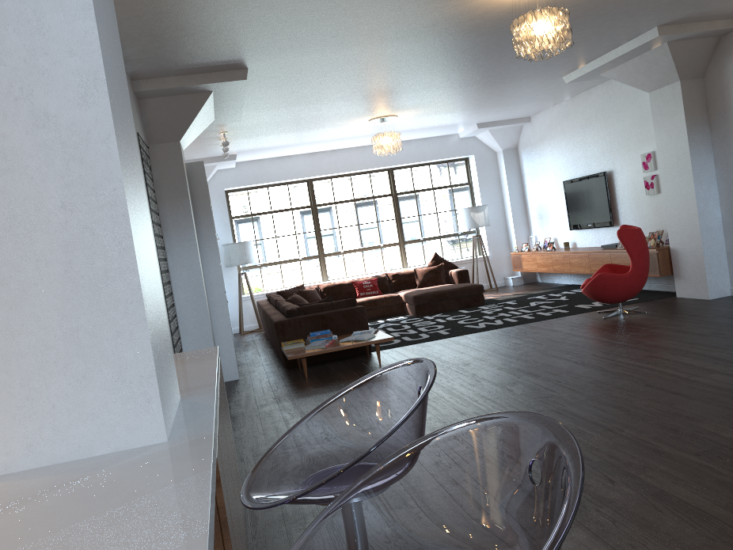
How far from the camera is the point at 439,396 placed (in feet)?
18.1

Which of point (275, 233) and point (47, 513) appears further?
point (275, 233)

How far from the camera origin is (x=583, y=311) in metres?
8.68

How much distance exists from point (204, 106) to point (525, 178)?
7.73 m

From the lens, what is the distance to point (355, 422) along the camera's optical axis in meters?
1.81

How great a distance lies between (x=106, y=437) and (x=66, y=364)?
0.72ft

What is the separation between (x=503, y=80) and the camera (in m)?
8.71

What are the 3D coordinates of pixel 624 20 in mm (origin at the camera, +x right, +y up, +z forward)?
(2467, 2434, 6700)

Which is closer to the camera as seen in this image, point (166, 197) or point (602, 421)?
point (602, 421)

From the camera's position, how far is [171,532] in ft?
4.08

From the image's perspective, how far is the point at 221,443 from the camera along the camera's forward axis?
2.25m

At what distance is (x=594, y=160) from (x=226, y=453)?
9256 millimetres

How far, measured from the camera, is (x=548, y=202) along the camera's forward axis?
12.3 meters

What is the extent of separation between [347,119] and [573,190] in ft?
12.9

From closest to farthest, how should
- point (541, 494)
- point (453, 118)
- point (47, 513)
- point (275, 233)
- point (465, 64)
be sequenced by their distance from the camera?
point (541, 494) < point (47, 513) < point (465, 64) < point (453, 118) < point (275, 233)

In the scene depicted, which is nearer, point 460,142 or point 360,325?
point 360,325

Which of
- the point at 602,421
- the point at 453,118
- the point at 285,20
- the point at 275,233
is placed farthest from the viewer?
the point at 275,233

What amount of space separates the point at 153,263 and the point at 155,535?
1.21m

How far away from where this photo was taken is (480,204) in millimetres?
13415

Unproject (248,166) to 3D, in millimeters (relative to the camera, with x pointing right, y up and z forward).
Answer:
(-2089, 1927, 12453)

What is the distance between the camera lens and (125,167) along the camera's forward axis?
1.97 meters

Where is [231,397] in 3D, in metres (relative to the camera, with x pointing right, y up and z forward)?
(-1.30, -1.18, 6.76)

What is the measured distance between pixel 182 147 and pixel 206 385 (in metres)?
5.13
